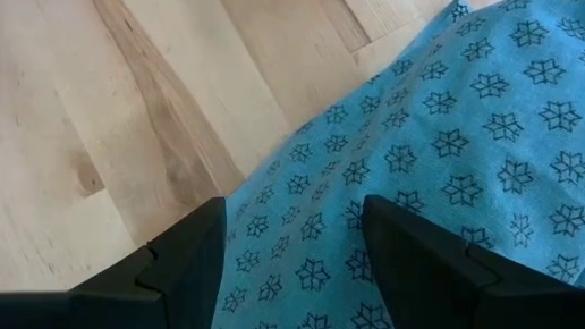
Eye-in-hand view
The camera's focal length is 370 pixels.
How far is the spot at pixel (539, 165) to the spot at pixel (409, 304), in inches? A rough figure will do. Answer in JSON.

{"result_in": 2}

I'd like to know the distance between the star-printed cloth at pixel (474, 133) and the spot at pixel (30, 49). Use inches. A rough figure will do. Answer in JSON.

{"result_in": 8}

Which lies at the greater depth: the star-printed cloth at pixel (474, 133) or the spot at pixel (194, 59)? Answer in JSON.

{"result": "spot at pixel (194, 59)"}

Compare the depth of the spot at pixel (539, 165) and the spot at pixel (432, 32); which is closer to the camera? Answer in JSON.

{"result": "spot at pixel (539, 165)"}

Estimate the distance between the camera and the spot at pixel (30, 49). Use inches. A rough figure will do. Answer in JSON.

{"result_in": 7}

